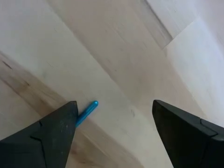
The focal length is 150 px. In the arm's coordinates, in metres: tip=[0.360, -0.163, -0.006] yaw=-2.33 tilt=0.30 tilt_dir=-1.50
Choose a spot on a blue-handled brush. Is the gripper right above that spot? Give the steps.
Blue-handled brush: pixel (88, 111)
Spot straight below the gripper: (117, 108)
Error right in the picture ≈ -0.022 m
Error up in the picture ≈ 0.000 m
Picture right, in the arm's axes = (cos(yaw), sin(yaw)) = (cos(-2.33), sin(-2.33)) = (-0.688, -0.725)
Picture up, in the arm's axes = (-sin(yaw), cos(yaw)) = (0.725, -0.688)
Move = error right * picture right + error up * picture up = -0.022 * (-0.688, -0.725) + 0.000 * (0.725, -0.688) = (0.015, 0.016) m
Target = tip + move = (0.360, -0.163) + (0.015, 0.016) = (0.375, -0.147) m
Length of the move = sqrt(0.015^2 + 0.016^2) = 0.022 m
Lined up (within 0.02 m)? 0.022 >= 0.02, so no
